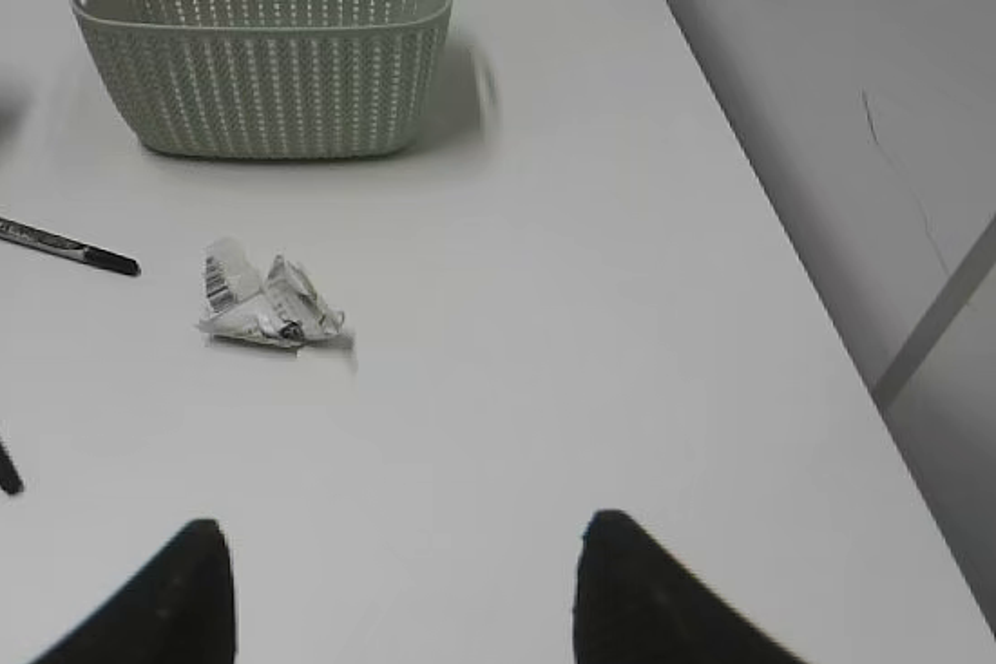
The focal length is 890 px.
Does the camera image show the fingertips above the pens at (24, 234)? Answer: no
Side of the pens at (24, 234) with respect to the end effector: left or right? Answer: left
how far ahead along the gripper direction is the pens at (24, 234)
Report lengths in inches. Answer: approximately 14.5 inches
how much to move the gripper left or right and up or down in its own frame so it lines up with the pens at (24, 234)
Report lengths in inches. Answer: left: 7.7 inches, down: 1.6 inches
